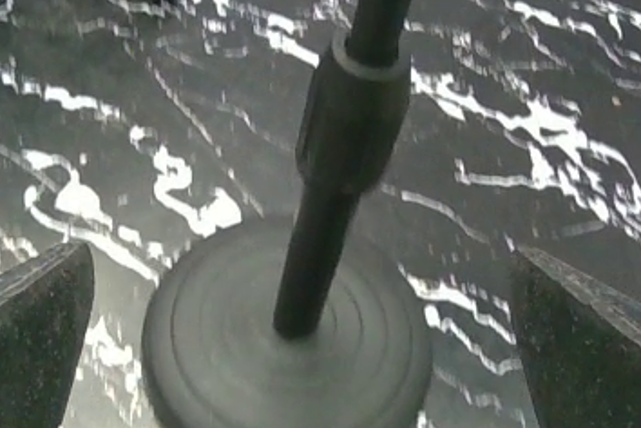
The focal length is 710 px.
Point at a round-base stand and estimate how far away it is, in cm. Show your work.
Pixel: (279, 416)
Endpoints: (145, 318), (423, 399)
Span in pixels = sqrt((423 - 145)**2 + (399 - 318)**2) = 290 px
Physical span ~ 10.8 cm
Depth = focal length * physical span / span in pixels = 710 * 10.8 / 290 = 26.4 cm
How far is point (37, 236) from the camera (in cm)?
28.8
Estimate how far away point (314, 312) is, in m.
0.243
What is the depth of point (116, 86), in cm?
35.0
